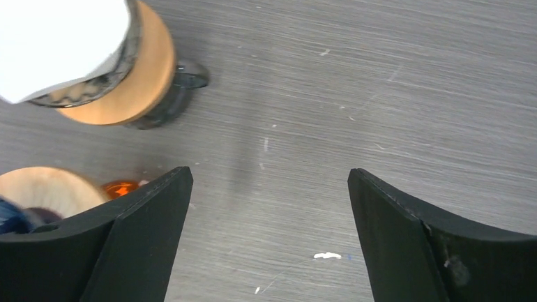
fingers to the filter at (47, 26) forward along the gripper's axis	9.2 cm
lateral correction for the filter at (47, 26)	Left
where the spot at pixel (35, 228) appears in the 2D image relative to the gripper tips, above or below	Below
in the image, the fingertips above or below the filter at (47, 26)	Below
